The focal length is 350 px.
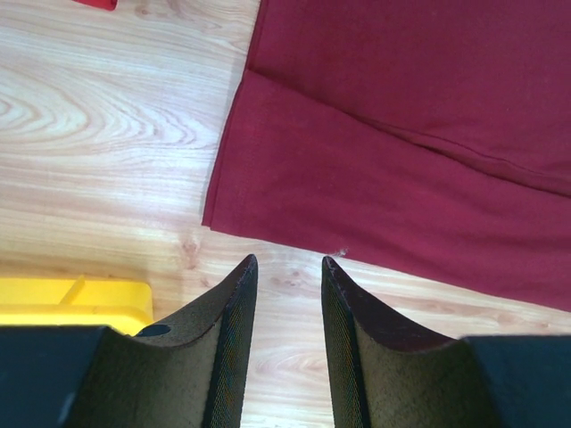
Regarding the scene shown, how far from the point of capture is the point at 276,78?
0.23 metres

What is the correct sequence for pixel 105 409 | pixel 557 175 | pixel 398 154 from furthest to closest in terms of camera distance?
1. pixel 557 175
2. pixel 398 154
3. pixel 105 409

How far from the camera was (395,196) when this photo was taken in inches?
11.07

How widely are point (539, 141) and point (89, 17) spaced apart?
1.089 ft

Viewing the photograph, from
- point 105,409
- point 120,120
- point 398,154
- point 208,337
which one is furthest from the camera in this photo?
point 398,154

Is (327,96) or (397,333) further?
(327,96)

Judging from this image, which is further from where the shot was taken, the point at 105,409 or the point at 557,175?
the point at 557,175

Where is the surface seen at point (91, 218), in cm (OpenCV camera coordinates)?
(-15.3, 0.1, 26.4)

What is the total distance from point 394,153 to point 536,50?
12.0cm

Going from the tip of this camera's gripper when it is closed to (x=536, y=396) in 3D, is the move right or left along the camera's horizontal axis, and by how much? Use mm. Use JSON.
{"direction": "right", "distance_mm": 22}

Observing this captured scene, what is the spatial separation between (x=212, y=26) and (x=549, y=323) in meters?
0.42

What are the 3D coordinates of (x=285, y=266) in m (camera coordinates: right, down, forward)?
(-0.006, 0.043, 0.300)

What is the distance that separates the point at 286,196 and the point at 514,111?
184 millimetres

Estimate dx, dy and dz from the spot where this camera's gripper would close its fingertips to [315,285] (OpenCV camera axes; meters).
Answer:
(0.022, 0.041, 0.162)

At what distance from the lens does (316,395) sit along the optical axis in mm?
371

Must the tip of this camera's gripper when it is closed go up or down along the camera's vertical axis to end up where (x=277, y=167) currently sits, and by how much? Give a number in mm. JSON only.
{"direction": "up", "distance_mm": 57}

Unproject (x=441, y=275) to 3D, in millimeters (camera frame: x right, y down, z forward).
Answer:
(137, 54, 318)

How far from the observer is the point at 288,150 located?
0.26 meters

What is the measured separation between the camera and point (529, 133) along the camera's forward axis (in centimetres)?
26.8

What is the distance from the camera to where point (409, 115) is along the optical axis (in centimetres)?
25.4

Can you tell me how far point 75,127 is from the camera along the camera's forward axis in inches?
9.31

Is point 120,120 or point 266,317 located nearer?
point 120,120

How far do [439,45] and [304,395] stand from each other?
0.35 metres

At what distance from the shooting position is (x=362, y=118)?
0.25m

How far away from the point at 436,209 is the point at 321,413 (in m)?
0.26

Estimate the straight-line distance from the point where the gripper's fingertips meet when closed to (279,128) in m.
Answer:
0.13

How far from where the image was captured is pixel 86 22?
21.3 cm
